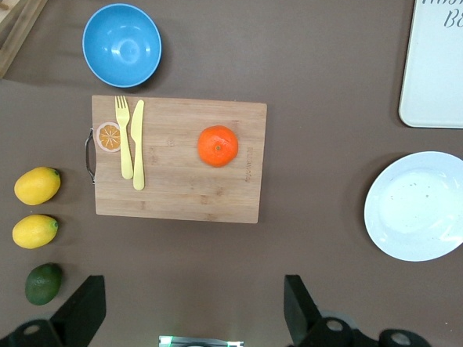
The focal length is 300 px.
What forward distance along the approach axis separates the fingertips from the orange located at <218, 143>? 0.369 m
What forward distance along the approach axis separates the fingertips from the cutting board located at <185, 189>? 0.441 m
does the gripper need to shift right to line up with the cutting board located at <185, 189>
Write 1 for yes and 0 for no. 0
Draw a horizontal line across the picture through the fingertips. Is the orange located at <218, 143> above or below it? above
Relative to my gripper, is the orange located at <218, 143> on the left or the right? right
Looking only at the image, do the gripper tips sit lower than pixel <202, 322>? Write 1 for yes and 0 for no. 0
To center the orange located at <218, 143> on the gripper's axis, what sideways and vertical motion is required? right 0.015 m / up 0.070 m
